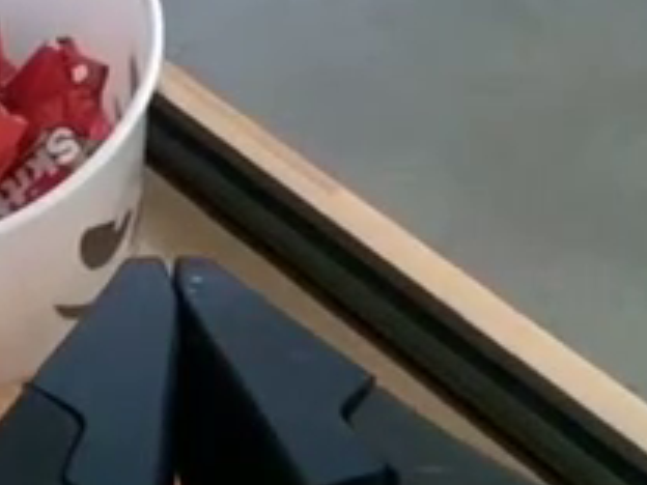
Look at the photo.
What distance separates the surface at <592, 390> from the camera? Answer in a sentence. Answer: From the viewpoint of this photo, the surface at <592, 390> is 350 mm away.
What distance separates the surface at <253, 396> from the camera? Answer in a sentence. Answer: From the viewpoint of this photo, the surface at <253, 396> is 76 mm away.
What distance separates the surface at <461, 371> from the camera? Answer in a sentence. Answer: From the viewpoint of this photo, the surface at <461, 371> is 348 mm away.
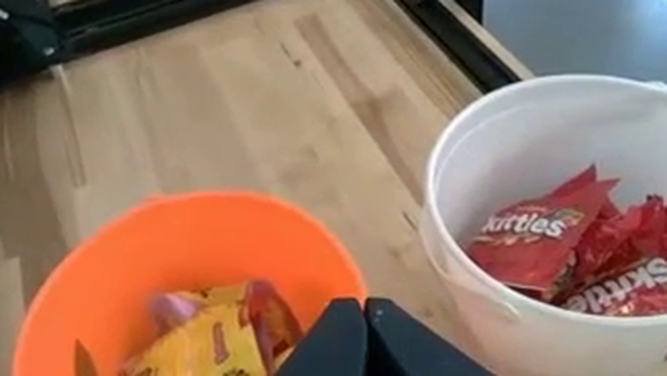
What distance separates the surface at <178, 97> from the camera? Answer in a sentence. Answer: From the viewpoint of this photo, the surface at <178, 97> is 556 mm away.
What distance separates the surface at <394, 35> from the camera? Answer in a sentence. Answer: From the viewpoint of this photo, the surface at <394, 35> is 583 mm away.
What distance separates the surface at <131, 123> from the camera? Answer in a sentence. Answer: From the viewpoint of this photo, the surface at <131, 123> is 538 mm away.
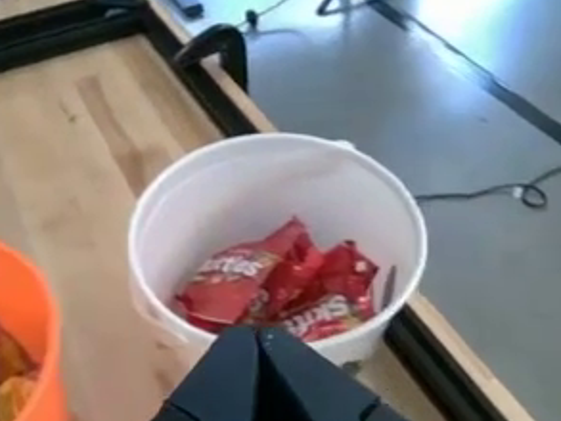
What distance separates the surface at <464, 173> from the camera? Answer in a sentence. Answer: From the viewpoint of this photo, the surface at <464, 173> is 1849 mm away.
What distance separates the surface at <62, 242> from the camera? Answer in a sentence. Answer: From the viewpoint of this photo, the surface at <62, 242> is 454 mm away.
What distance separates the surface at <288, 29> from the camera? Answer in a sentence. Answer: From the viewpoint of this photo, the surface at <288, 29> is 2419 mm away.
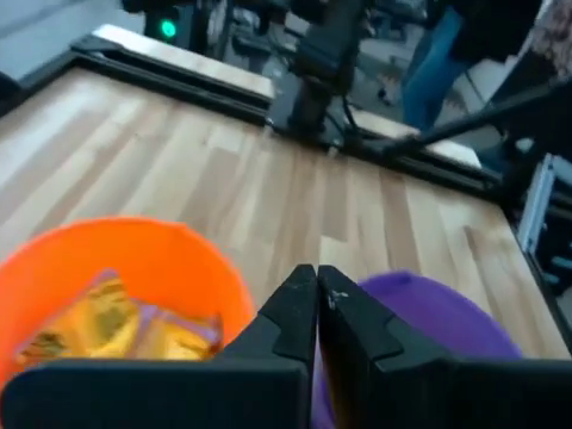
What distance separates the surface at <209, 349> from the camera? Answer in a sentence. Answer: From the viewpoint of this photo, the surface at <209, 349> is 267 mm away.
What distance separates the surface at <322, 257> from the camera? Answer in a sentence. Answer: From the viewpoint of this photo, the surface at <322, 257> is 447 mm away.
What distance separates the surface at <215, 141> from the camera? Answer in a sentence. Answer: From the viewpoint of this photo, the surface at <215, 141> is 552 mm away.
